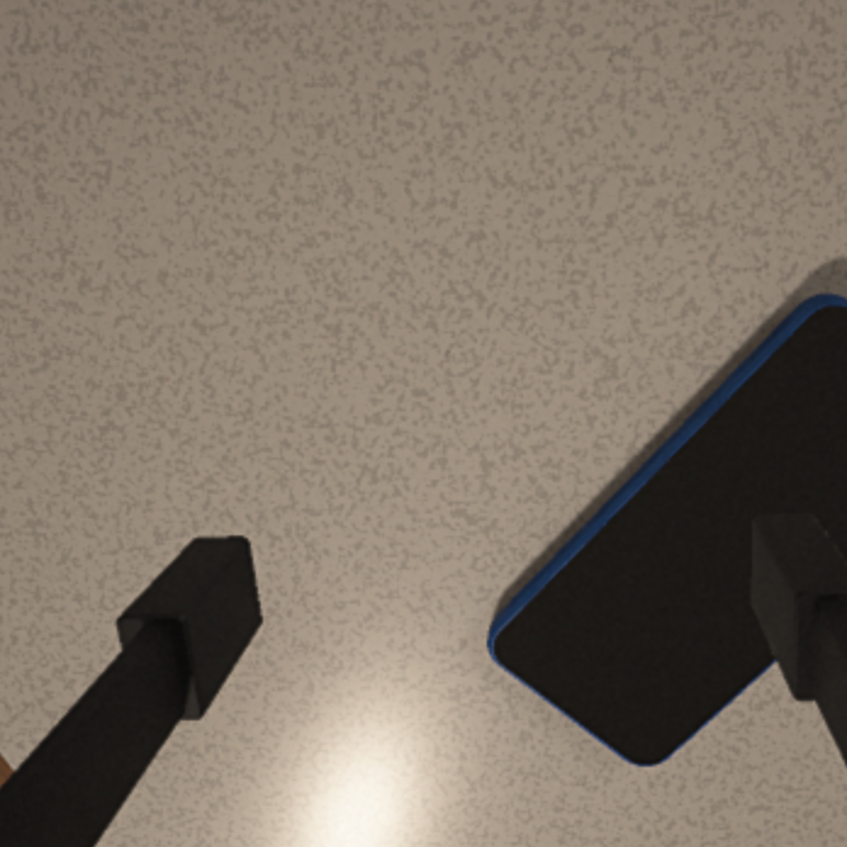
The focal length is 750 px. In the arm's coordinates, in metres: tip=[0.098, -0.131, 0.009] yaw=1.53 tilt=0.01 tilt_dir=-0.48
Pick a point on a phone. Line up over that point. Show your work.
Phone: at (680, 526)
Going straight down, the gripper lands at: (525, 396)
Offset right in the picture ≈ 0.044 m
Offset up in the picture ≈ -0.038 m
Picture right, in the arm's axes = (cos(yaw), sin(yaw)) = (cos(1.53), sin(1.53)) = (0.041, 0.999)
Picture up, in the arm's axes = (-sin(yaw), cos(yaw)) = (-0.999, 0.041)
Move = offset right * picture right + offset up * picture up = 0.044 * (0.041, 0.999) + (-0.038) * (-0.999, 0.041) = (0.040, 0.042) m
Target = tip + move = (0.098, -0.131) + (0.040, 0.042) = (0.138, -0.089) m
Length of the move = sqrt(0.040^2 + 0.042^2) = 0.058 m
Lined up before moving (within 0.02 m)? 0.058 >= 0.02, so no
